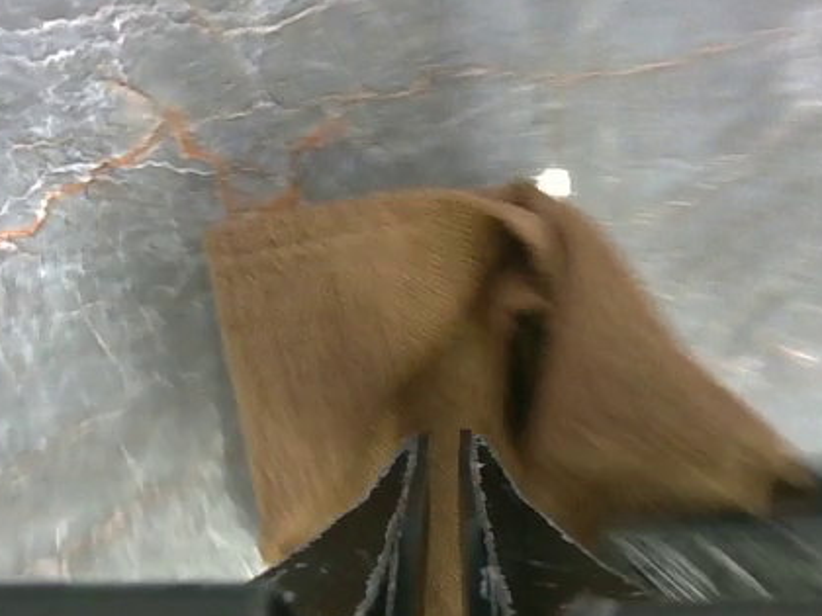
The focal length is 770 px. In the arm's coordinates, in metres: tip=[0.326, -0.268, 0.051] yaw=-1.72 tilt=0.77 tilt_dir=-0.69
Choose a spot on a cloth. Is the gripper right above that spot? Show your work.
Cloth: pixel (386, 317)
Where the gripper would land: (431, 446)
Offset right in the image: about -0.006 m
Offset up in the image: about 0.026 m
Image right, in the arm's axes = (cos(yaw), sin(yaw)) = (cos(-1.72), sin(-1.72)) = (-0.149, -0.989)
Image up, in the arm's axes = (-sin(yaw), cos(yaw)) = (0.989, -0.149)
Move = offset right * image right + offset up * image up = -0.006 * (-0.149, -0.989) + 0.026 * (0.989, -0.149) = (0.027, 0.002) m
Goal = tip + move = (0.326, -0.268) + (0.027, 0.002) = (0.353, -0.266) m
Length of the move = sqrt(0.027^2 + 0.002^2) = 0.027 m
Lined up (within 0.02 m)? 0.027 >= 0.02, so no
